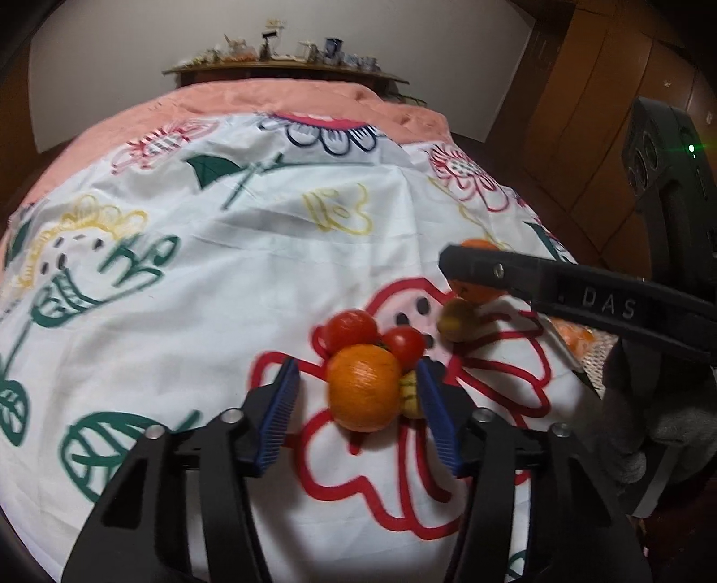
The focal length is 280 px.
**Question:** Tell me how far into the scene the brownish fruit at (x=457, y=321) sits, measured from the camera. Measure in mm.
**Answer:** 159 mm

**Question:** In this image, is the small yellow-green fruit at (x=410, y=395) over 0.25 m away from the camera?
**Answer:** No

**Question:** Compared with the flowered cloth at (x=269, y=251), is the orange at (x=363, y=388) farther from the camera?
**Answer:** No

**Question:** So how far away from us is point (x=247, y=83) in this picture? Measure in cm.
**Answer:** 69 cm

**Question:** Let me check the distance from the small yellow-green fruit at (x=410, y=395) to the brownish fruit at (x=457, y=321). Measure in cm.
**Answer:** 6 cm

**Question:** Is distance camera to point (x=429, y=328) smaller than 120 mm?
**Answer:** No

